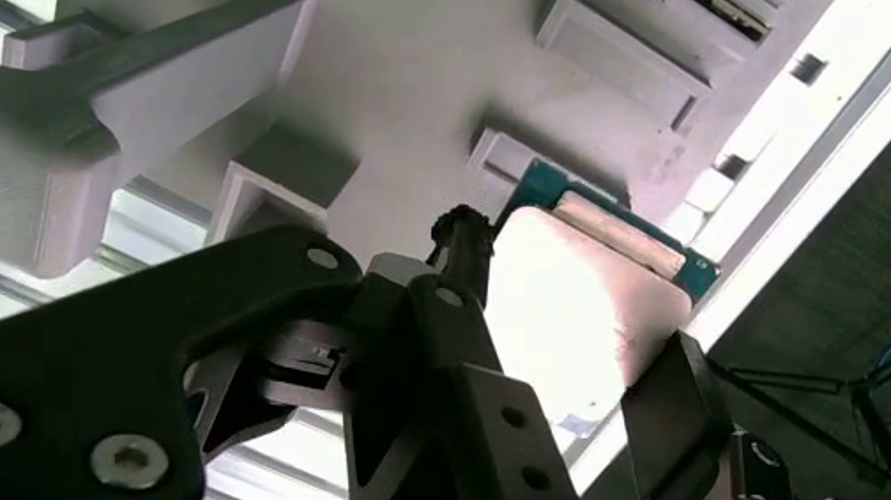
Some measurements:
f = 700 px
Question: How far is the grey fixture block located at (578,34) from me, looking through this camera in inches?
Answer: roughly 8.4 inches

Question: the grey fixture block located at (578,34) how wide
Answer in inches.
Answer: roughly 0.6 inches

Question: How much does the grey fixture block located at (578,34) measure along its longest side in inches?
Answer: roughly 2.1 inches

